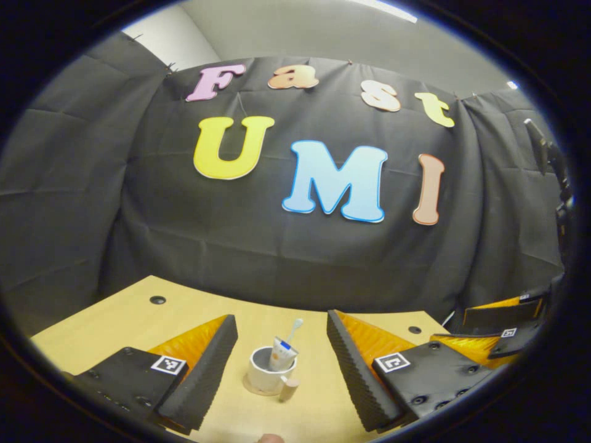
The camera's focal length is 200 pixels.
Find the distance between point (198,170) and the camera. [m]
0.814 m
For my depth test, please say which of point (442,249) and the wooden desktop seen at (133,326) is the farther object.
point (442,249)
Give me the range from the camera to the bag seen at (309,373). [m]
No bag in view, so I can't say.
